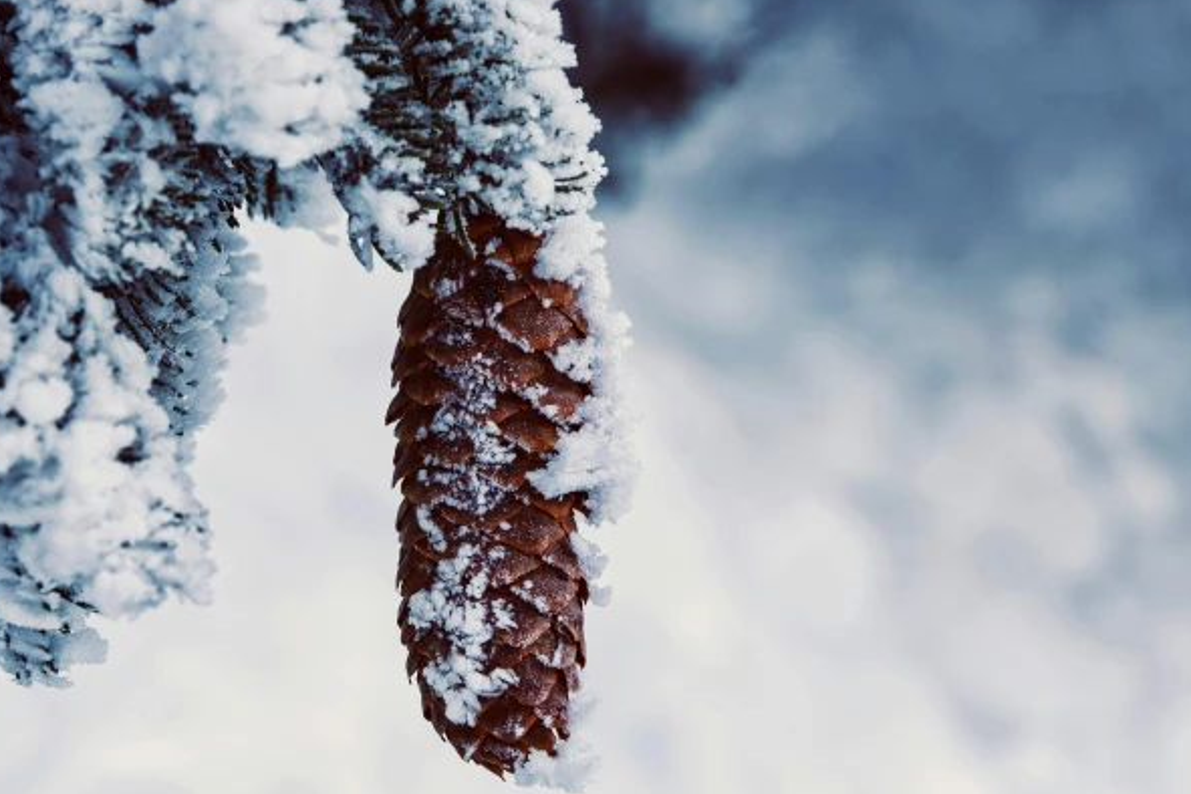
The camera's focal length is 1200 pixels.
Q: how long the brown pine cone at pixel (488, 496) is in cm? Just the number.
A: 12.2
Q: Tell me how wide the brown pine cone at pixel (488, 496) is. Measure in cm. Just the number.
A: 3.9
Q: Depth estimate for the brown pine cone at pixel (488, 496), please. Measure in cm. Just the number.
A: 26.2
